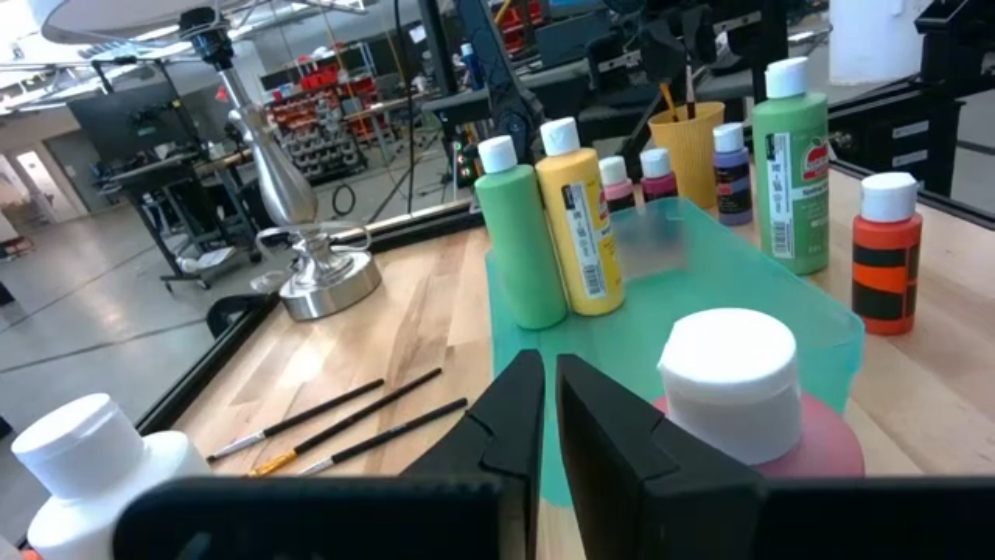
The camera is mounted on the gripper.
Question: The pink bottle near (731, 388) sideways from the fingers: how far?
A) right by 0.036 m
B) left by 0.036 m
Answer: A) right by 0.036 m

